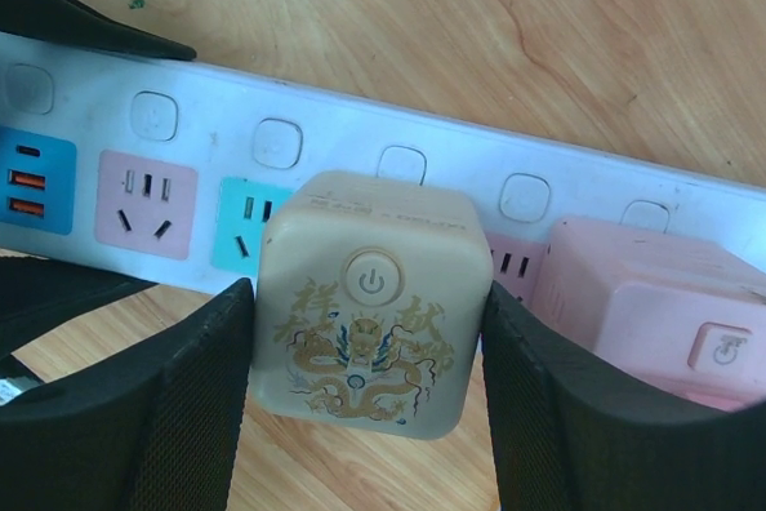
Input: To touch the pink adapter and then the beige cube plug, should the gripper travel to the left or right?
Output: left
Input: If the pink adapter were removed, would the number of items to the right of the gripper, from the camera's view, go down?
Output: yes
